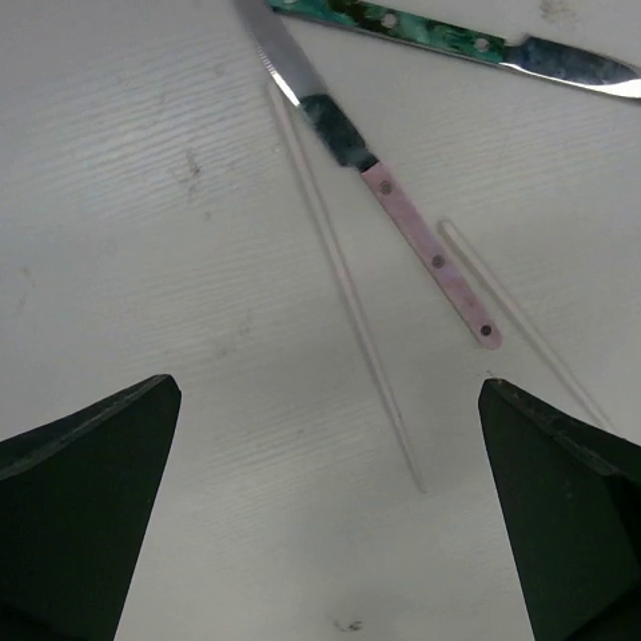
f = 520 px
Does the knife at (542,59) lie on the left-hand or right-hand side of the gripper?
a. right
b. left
a.
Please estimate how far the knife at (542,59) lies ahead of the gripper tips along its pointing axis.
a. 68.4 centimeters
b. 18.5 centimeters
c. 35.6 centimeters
b.
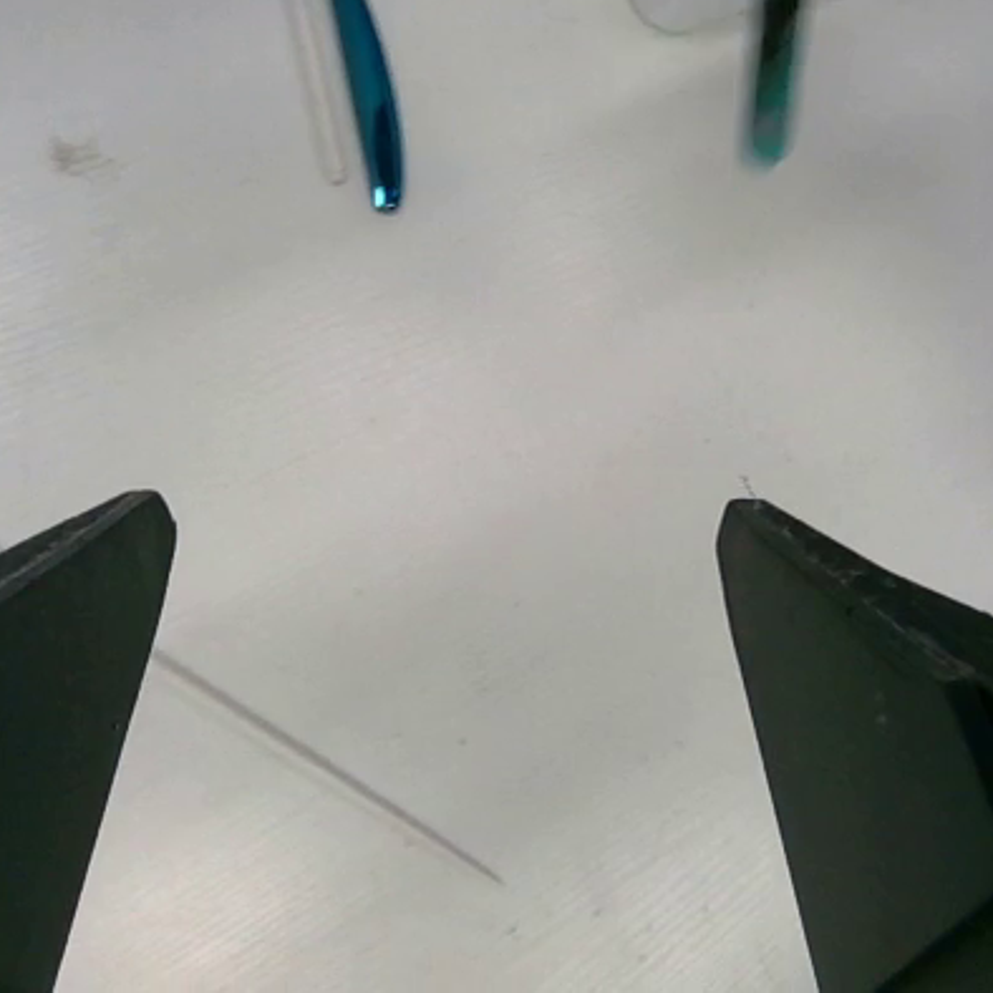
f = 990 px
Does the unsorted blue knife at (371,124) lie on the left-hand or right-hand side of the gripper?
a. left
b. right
a.
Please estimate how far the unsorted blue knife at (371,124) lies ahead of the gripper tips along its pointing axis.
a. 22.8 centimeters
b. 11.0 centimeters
a.
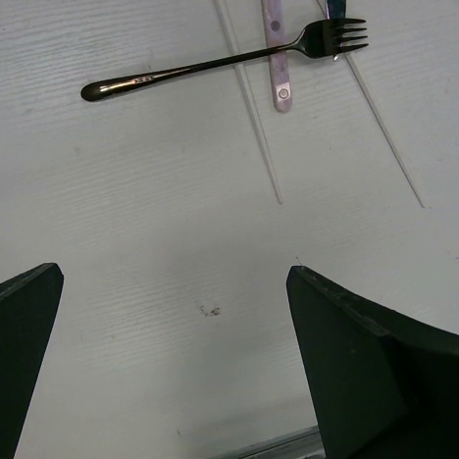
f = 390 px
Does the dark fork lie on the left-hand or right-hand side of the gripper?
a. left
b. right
b.
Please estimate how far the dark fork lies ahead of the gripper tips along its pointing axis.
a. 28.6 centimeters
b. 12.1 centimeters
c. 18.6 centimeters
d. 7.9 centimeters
c.
